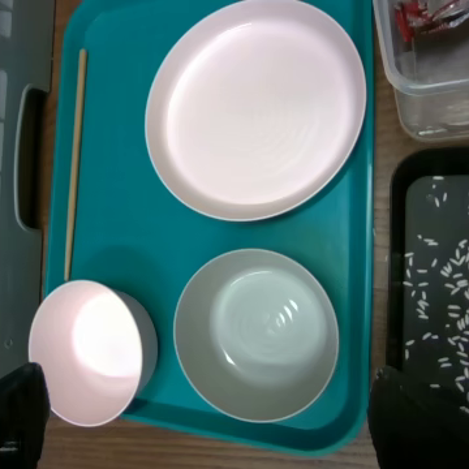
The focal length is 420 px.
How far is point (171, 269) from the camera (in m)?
0.381
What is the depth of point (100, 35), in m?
0.443
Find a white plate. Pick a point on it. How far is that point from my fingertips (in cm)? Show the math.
Where the fingertips would meet: at (204, 387), depth ≈ 9.5 cm
White plate: at (257, 103), depth ≈ 35.9 cm
Forward = object depth - fingertip depth = 35.9 - 9.5 = 26.4 cm
Right of the fingertips ≈ 4.4 cm
Down from the fingertips ≈ -14.4 cm
Straight-line distance = sqrt(forward^2 + right^2 + down^2) = sqrt(26.4^2 + 4.4^2 + (-14.4)^2) = 30.4 cm
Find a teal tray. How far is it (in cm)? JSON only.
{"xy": [145, 240], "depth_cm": 39.6}
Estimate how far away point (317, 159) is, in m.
0.333
